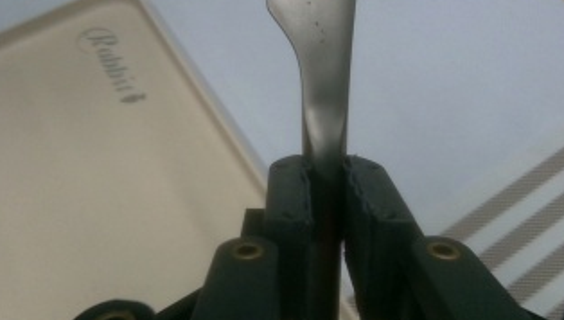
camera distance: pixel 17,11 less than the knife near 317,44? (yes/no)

No.

